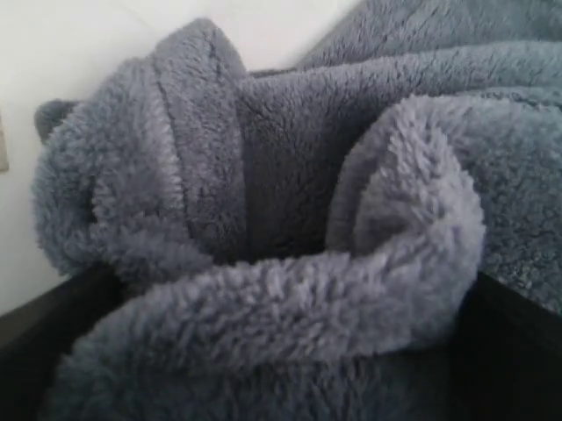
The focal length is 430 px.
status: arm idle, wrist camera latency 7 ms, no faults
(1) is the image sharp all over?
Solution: No, it's rather soft, with the fabric nearest the camera looking blurry.
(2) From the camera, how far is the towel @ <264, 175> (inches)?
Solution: 6.2 inches
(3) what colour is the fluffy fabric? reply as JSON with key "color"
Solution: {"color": "blue-grey"}
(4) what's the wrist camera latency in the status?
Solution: The wrist camera latency is 7 ms.
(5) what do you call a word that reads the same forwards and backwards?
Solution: It's called a palindrome.
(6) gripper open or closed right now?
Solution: open, jaws apart
